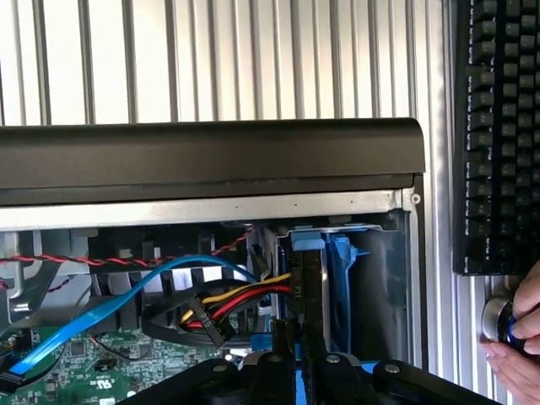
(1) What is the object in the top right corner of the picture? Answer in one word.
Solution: Keyboard
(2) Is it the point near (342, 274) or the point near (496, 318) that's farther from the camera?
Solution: Out of the point near (342, 274) and the point near (496, 318), the one further from the camera is the point near (496, 318).
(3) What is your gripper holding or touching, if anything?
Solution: Its black fingers are at the end of a black connector with red and yellow wires, but I can't tell whether they are gripping it.
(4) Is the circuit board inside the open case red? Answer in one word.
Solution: Green
